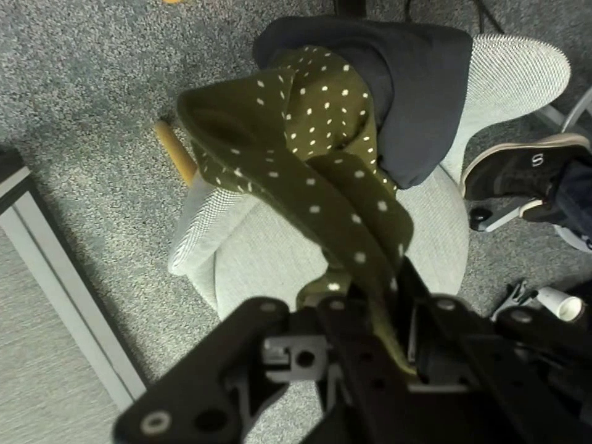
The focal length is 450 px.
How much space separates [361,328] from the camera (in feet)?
0.37

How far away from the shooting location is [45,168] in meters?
1.03

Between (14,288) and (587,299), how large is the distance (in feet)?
5.74

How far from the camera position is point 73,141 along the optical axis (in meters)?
1.03

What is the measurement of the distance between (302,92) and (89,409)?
1272 millimetres

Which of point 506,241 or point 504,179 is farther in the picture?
point 506,241

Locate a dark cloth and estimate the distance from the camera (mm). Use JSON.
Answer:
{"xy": [425, 93], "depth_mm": 318}

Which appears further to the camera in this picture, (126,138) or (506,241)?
(506,241)

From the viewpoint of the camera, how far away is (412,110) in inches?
12.60

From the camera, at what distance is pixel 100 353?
1.16 metres

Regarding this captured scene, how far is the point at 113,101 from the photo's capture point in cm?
101.9

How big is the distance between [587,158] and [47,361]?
138.9 centimetres

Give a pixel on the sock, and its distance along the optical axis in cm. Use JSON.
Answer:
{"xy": [320, 204], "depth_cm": 15.0}

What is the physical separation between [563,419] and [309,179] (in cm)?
10.1

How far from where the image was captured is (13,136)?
99.3 centimetres

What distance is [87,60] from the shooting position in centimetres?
97.7

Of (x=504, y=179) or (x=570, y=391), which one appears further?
(x=504, y=179)

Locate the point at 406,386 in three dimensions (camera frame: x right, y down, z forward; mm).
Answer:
(22, 33, 89)

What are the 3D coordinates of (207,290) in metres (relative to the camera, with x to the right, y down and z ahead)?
(-0.144, 0.111, 0.739)
